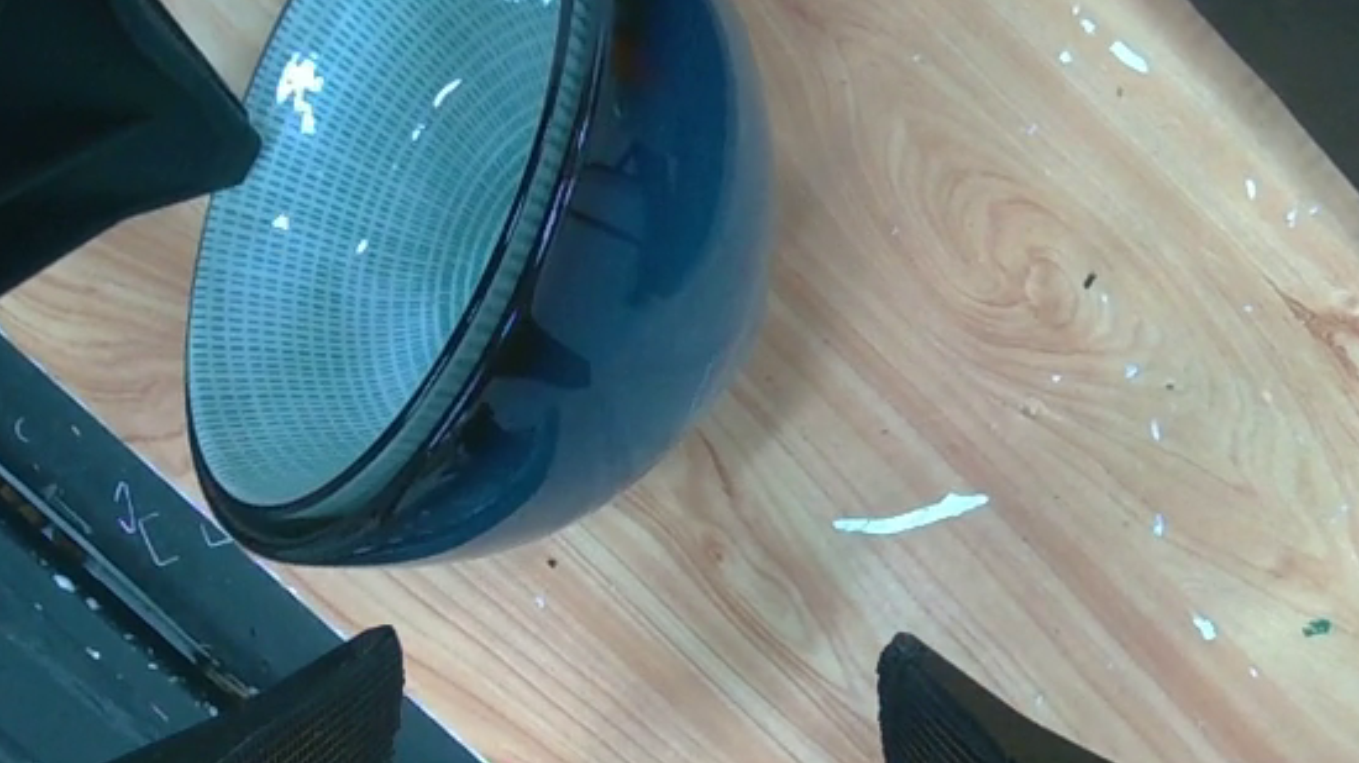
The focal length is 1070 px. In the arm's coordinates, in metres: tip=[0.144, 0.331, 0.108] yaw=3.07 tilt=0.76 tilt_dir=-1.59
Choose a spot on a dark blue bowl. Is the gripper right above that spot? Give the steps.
Dark blue bowl: pixel (599, 341)
Going straight down, the gripper lands at: (674, 555)
Gap right in the image ≈ -0.005 m
Gap up in the image ≈ 0.043 m
Image right, in the arm's axes = (cos(yaw), sin(yaw)) = (cos(3.07), sin(3.07)) = (-0.997, 0.072)
Image up, in the arm's axes = (-sin(yaw), cos(yaw)) = (-0.072, -0.997)
Move = gap right × image right + gap up × image up = -0.005 × (-0.997, 0.072) + 0.043 × (-0.072, -0.997) = (0.002, -0.043) m
New position = tip + move = (0.144, 0.331) + (0.002, -0.043) = (0.146, 0.288) m
Length of the move = √(0.002² + (-0.043)²) = 0.043 m
Lined up (within 0.02 m)? 0.043 ≥ 0.02, so no
